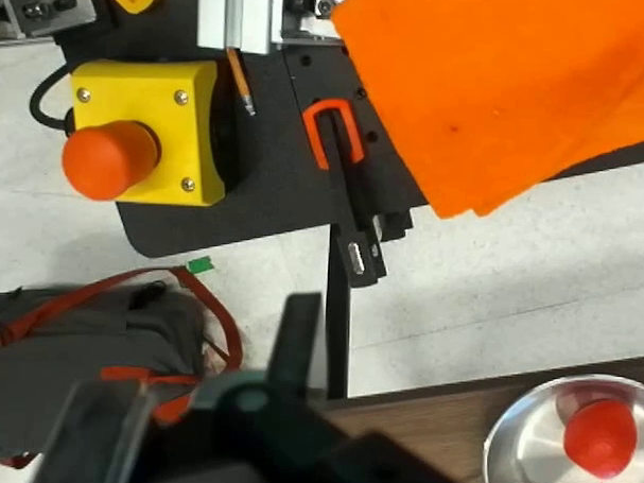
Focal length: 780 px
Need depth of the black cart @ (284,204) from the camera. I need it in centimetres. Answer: 53.9 cm
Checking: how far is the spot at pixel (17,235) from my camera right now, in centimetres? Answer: 138.7 cm
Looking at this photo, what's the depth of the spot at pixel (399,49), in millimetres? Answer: 458 mm
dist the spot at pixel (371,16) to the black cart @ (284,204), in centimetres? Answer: 14.7 cm
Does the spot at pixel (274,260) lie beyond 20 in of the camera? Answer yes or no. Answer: yes
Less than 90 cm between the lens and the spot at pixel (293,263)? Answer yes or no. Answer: no
